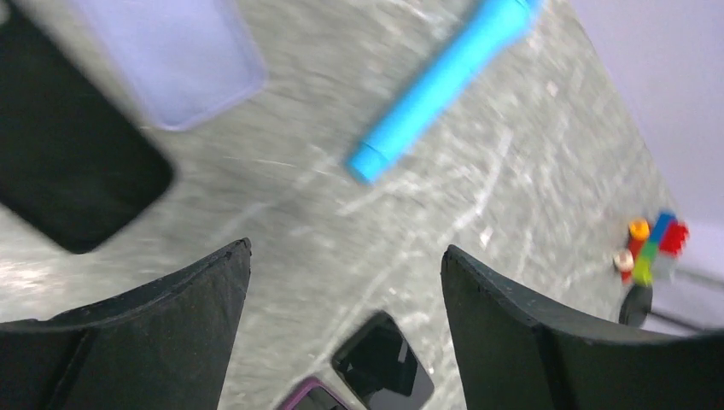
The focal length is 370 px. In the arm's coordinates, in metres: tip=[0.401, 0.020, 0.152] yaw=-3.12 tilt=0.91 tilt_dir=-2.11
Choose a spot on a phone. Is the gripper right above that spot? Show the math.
Phone: at (84, 171)
Spot straight below the gripper: (243, 206)
Gap right in the picture: about -0.089 m
Gap up in the picture: about 0.027 m
Picture right, in the arm's axes = (cos(yaw), sin(yaw)) = (cos(-3.12), sin(-3.12)) = (-1.000, -0.022)
Picture up, in the arm's axes = (-sin(yaw), cos(yaw)) = (0.022, -1.000)
Move = gap right * picture right + gap up * picture up = -0.089 * (-1.000, -0.022) + 0.027 * (0.022, -1.000) = (0.090, -0.025) m
Target = tip + move = (0.401, 0.020) + (0.090, -0.025) = (0.491, -0.005) m
Distance to move = sqrt(0.090^2 + (-0.025)^2) = 0.093 m
Lined up (within 0.02 m)? 0.093 >= 0.02, so no
